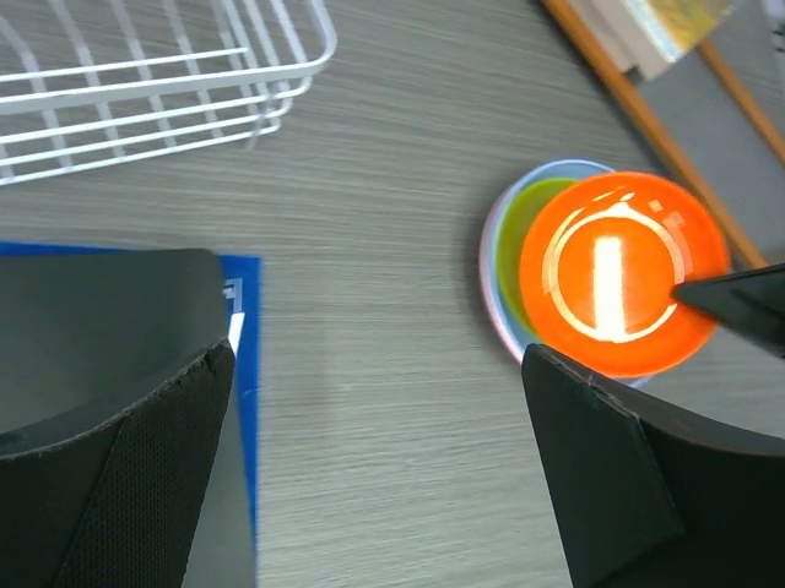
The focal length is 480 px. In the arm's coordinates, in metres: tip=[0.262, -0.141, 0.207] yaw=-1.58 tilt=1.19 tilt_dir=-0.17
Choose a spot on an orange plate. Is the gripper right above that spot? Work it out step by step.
Orange plate: pixel (626, 235)
Going straight down, the gripper lands at: (281, 398)
Offset right in the image: about 0.238 m
Offset up in the image: about 0.120 m
Image right, in the arm's axes = (cos(yaw), sin(yaw)) = (cos(-1.58), sin(-1.58)) = (-0.009, -1.000)
Image up, in the arm's axes = (-sin(yaw), cos(yaw)) = (1.000, -0.009)
Move = offset right * image right + offset up * image up = 0.238 * (-0.009, -1.000) + 0.120 * (1.000, -0.009) = (0.118, -0.239) m
Goal = tip + move = (0.262, -0.141) + (0.118, -0.239) = (0.380, -0.380) m
Length of the move = sqrt(0.118^2 + (-0.239)^2) = 0.267 m
Lined up (within 0.02 m)? 0.267 >= 0.02, so no
